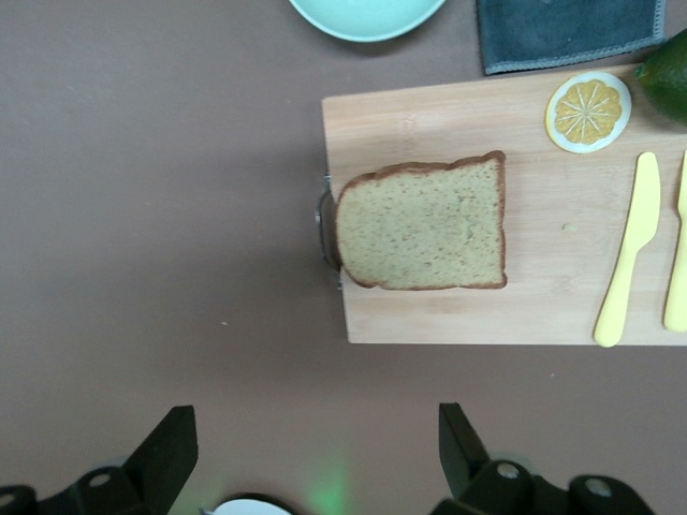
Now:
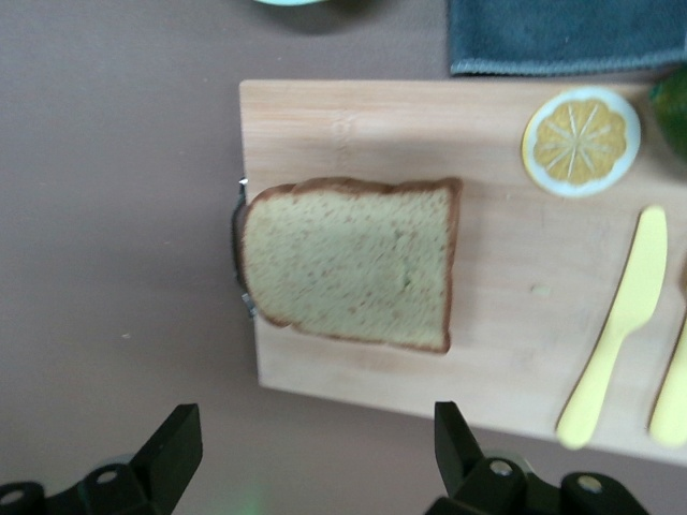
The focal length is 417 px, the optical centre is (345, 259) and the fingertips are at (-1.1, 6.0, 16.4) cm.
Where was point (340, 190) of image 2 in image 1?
[413, 171]
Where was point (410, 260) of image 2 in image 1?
[471, 217]
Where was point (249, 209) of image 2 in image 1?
[341, 196]
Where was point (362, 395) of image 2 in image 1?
[436, 335]
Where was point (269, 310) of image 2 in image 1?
[360, 275]
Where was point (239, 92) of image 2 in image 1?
[322, 107]
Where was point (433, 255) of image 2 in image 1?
[488, 211]
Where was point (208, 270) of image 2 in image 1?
[297, 255]
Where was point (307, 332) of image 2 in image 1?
[392, 288]
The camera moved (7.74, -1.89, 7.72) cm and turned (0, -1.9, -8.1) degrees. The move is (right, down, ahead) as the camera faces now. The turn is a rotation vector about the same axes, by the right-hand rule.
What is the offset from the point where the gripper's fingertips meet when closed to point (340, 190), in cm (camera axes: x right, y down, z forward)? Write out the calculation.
Same point in image 1: (413, 171)
Lens distortion: small
With the camera's turn undone = (413, 171) rotated by (0, 1.9, 8.1) degrees = (439, 182)
Parallax in x = 439 - 340 = 99 px
Pixels from centre = 439 - 345 = 94 px
Depth = (focal length · move right - pixels from centre · move ahead) / parallax = (417 · 7.74 - 94 · 7.72) / 99 = (3227.58 - 725.68) / 99 = 2501.9 / 99 = 25.3 cm
Right of the camera = (x - centre x) · depth / focal length = (340 - 345) · 25.3 / 417 = -0.3 cm
Down from the camera = (y - centre y) · depth / focal length = (190 - 259) · 25.3 / 417 = -4.2 cm
Offset = (right, down, depth) - fingertips = (-0.3, -4.2, 25.3) - (-1.1, 6.0, 16.4) = (0.8, -10.2, 8.9) cm
Between the fingers? no
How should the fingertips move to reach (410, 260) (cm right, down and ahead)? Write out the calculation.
Same point in image 1: (471, 217)
Lens distortion: small
With the camera's turn undone = (471, 217) rotated by (0, 1.9, 8.1) degrees = (491, 236)
Parallax in x = 491 - 410 = 81 px
Pixels from centre = 491 - 345 = 146 px
Depth = (focal length · move right - pixels from centre · move ahead) / parallax = (417 · 7.74 - 146 · 7.72) / 81 = (3227.58 - 1127.12) / 81 = 2100.46 / 81 = 25.9 cm
Right of the camera = (x - centre x) · depth / focal length = (410 - 345) · 25.9 / 417 = 4.0 cm
Down from the camera = (y - centre y) · depth / focal length = (260 - 259) · 25.9 / 417 = 0.1 cm
Offset = (right, down, depth) - fingertips = (4.0, 0.1, 25.9) - (-1.1, 6.0, 16.4) = (5.1, -5.9, 9.5) cm
Between the fingers? no
